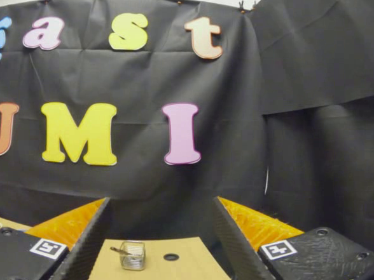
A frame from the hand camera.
Work out how far the small metal toaster at column 133, row 255 is from the camera's viewpoint. around 58.6 cm
How far into the scene is pixel column 194, row 222, counting from the camera? around 95.6 cm
Which is nearest the camera out of pixel column 146, row 50 and pixel column 311, row 107? pixel column 311, row 107
distance camera pixel column 133, row 142 around 88.3 cm
how far away is pixel column 287, row 75 from the camera in this shot around 76.0 cm
How far does the camera sit from pixel column 149, row 179? around 88.9 cm
Estimate how far from the lens pixel column 74, row 13 is. around 76.4 cm
